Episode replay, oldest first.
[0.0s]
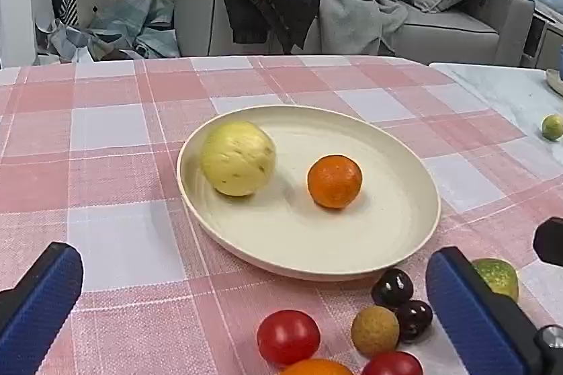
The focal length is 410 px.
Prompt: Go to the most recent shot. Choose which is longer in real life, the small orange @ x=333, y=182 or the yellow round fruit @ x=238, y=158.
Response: The yellow round fruit

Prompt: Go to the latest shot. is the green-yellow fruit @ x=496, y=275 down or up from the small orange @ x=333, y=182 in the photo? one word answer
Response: Down

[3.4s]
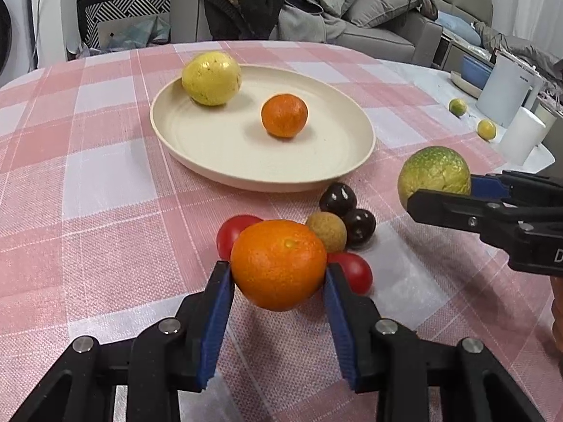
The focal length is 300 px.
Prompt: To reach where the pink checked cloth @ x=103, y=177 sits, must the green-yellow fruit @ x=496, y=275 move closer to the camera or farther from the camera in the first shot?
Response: Farther

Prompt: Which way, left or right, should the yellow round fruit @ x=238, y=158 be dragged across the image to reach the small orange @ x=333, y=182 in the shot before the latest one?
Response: Right

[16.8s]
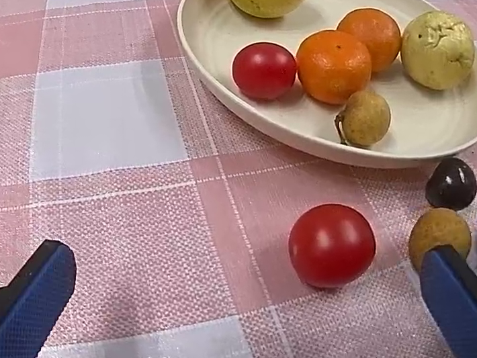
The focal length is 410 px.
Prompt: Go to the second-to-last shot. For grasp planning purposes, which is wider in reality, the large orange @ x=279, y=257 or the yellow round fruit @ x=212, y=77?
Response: The yellow round fruit

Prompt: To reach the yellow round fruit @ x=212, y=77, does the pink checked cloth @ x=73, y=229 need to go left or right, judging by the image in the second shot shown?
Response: Right

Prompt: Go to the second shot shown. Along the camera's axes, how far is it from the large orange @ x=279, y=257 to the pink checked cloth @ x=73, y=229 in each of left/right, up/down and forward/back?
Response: 133 mm left, 1 mm up, 49 mm forward

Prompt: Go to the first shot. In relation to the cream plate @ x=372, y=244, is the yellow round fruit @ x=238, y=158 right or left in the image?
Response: Left

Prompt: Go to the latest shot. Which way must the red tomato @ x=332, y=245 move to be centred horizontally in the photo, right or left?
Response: Left

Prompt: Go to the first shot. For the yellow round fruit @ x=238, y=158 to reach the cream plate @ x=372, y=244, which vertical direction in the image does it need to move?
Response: Down

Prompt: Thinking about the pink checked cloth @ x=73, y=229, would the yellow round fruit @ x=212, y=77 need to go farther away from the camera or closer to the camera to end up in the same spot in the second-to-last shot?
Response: Closer

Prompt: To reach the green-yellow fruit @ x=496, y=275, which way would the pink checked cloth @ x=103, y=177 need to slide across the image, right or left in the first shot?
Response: Right

